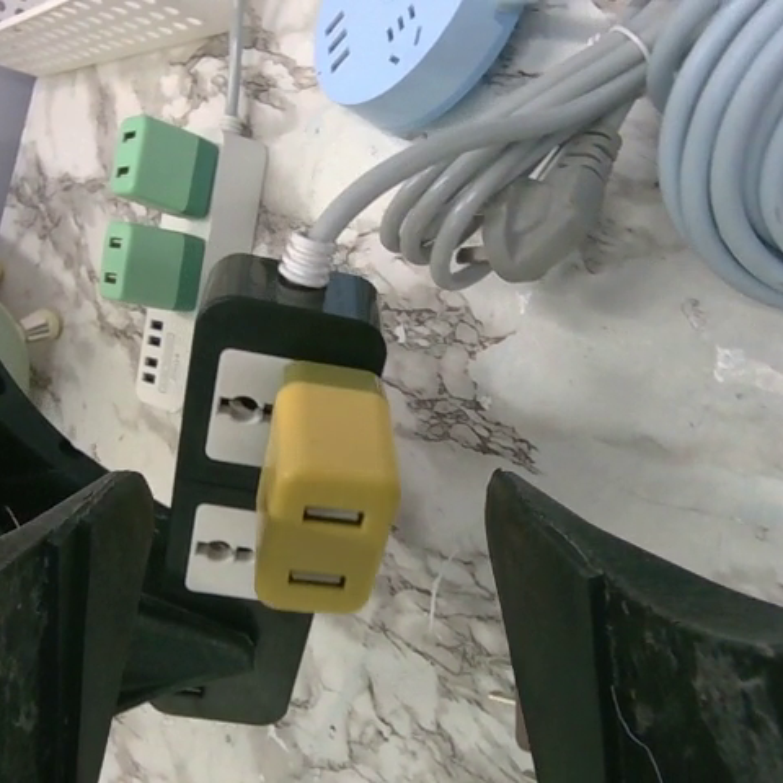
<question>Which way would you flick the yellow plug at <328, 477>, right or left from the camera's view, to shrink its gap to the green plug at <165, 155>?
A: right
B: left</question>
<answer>B</answer>
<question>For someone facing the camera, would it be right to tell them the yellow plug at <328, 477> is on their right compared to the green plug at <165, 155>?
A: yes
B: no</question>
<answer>B</answer>
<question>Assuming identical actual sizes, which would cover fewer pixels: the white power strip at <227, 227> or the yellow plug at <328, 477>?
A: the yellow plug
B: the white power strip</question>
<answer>B</answer>
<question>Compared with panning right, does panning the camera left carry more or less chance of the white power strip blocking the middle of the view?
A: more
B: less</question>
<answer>A</answer>
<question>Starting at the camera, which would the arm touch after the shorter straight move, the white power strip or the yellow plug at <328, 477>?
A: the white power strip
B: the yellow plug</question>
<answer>B</answer>
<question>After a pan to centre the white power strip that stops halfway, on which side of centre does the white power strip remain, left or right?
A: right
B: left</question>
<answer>B</answer>
